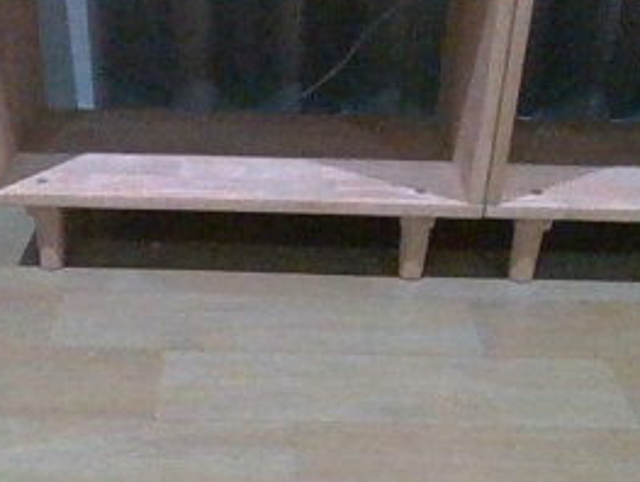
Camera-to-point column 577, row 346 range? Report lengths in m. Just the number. 1.127
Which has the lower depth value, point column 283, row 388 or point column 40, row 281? point column 283, row 388
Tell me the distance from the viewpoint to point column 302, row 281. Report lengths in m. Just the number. 1.220
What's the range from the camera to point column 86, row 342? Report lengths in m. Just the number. 1.068
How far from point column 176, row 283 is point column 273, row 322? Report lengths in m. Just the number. 0.148
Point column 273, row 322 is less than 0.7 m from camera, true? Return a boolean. False
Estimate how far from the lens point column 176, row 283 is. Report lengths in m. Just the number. 1.196
